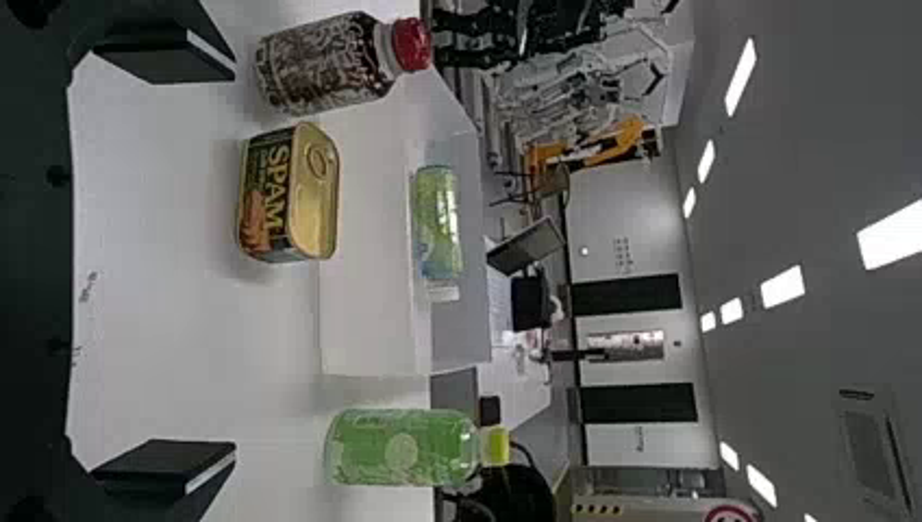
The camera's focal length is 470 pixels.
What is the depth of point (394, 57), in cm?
33.9
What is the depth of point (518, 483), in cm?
164.7
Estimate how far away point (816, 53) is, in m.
3.721
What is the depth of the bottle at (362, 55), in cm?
35.2
